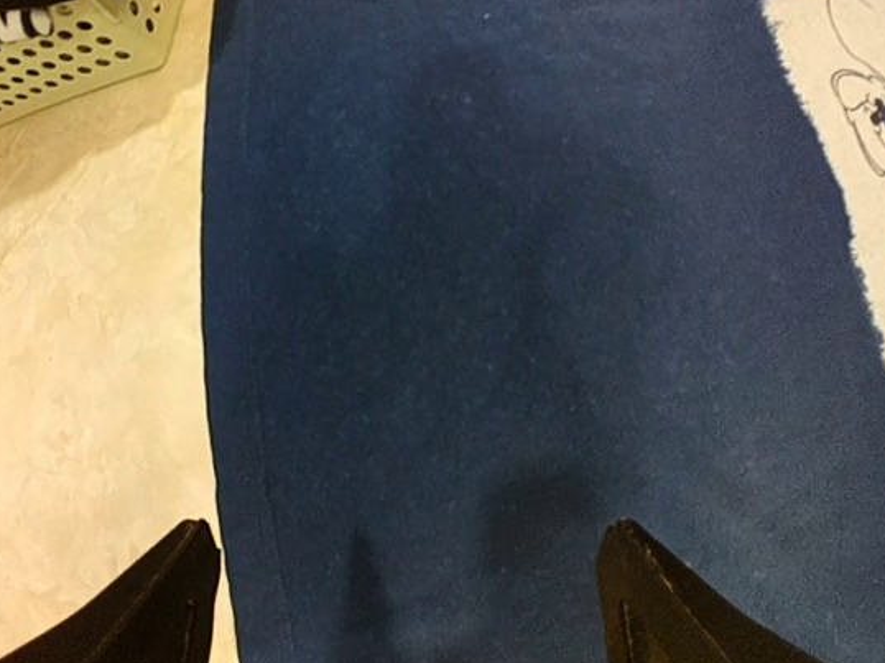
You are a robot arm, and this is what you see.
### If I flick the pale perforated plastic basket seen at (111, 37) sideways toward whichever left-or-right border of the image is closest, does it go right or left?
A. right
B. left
B

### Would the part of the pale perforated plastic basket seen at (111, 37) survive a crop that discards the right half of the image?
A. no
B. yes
B

